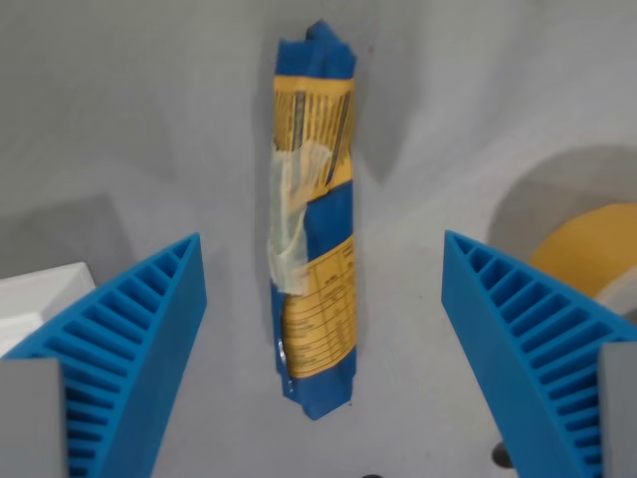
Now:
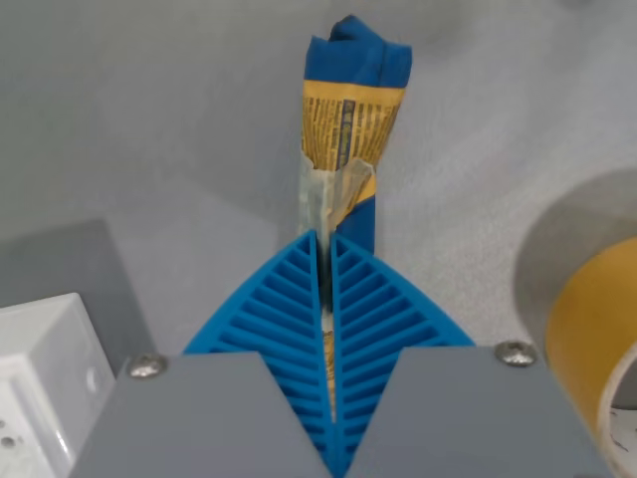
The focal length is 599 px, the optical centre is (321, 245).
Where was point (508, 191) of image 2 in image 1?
[478, 167]
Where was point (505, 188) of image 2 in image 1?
[475, 164]
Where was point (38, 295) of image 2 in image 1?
[48, 264]
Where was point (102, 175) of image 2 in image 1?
[105, 153]
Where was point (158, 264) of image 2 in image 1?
[158, 235]
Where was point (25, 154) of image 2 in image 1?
[35, 134]
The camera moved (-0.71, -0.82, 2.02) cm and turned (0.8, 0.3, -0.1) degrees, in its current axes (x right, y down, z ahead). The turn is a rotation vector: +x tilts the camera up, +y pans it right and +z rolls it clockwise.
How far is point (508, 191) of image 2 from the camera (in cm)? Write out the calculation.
Match in image 1: (478, 167)
Lens distortion: small
With the camera's turn undone = (478, 167) rotated by (-0.8, -0.3, 0.1) degrees = (475, 176)
Parallax in x = 475 - 508 = -33 px
Pixels from centre = 475 - 321 = 154 px
Depth = (focal length * move right - pixels from centre * move ahead) / parallax = (599 * (-0.71) - 154 * 2.02) / (-33) = (-425.29 - 311.08) / (-33) = -736.37 / (-33) = 22.3 cm
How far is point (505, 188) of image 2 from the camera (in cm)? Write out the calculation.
Match in image 1: (475, 164)
Lens distortion: small
With the camera's turn undone = (475, 164) rotated by (-0.8, -0.3, 0.1) degrees = (472, 173)
Parallax in x = 472 - 505 = -33 px
Pixels from centre = 472 - 321 = 151 px
Depth = (focal length * move right - pixels from centre * move ahead) / parallax = (599 * (-0.71) - 151 * 2.02) / (-33) = (-425.29 - 305.02) / (-33) = -730.31 / (-33) = 22.1 cm
